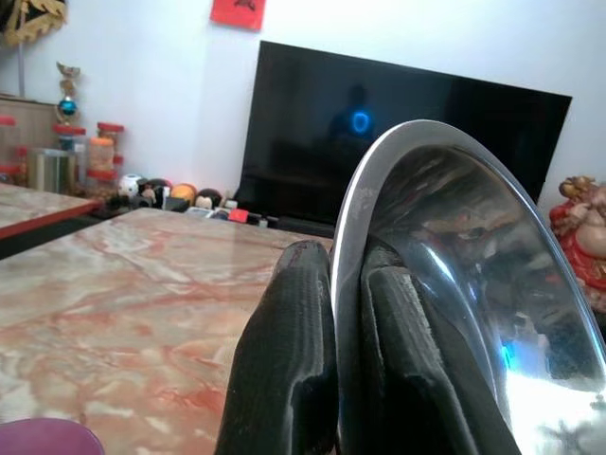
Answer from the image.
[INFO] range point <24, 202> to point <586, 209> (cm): 157.1
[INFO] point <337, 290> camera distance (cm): 7.6
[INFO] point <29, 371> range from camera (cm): 32.7
